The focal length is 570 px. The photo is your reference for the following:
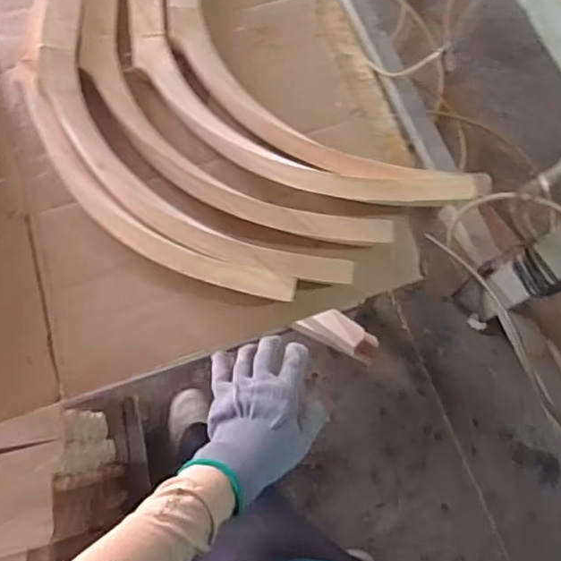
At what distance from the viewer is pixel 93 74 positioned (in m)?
0.776

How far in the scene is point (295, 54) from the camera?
0.837 metres

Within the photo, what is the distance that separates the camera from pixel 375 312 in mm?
1367

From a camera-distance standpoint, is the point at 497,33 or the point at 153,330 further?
the point at 497,33

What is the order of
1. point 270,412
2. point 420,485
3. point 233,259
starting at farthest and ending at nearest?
point 420,485, point 233,259, point 270,412

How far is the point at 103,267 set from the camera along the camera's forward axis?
735 mm

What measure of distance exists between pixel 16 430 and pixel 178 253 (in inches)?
17.38

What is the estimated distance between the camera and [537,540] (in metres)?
1.300

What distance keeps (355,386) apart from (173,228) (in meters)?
0.762

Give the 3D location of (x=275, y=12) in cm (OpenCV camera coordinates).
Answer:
(-0.9, -42.4, 85.6)

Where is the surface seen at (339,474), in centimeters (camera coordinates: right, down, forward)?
(12.8, 41.2, 132.1)

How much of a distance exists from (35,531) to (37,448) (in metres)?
0.111

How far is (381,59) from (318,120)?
2.499 feet

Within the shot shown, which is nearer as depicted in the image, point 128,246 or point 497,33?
point 128,246

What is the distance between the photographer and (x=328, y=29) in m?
0.854

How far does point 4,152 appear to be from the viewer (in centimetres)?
77.4

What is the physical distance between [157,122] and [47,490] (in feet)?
1.864

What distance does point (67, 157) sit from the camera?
2.452 feet

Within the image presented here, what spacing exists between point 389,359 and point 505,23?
0.982 meters

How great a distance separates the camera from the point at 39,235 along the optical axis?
0.749 m

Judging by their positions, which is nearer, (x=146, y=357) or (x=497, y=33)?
(x=146, y=357)

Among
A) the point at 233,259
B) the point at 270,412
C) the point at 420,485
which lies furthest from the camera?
the point at 420,485

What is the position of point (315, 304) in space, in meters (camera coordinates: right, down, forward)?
(0.044, 0.026, 0.743)
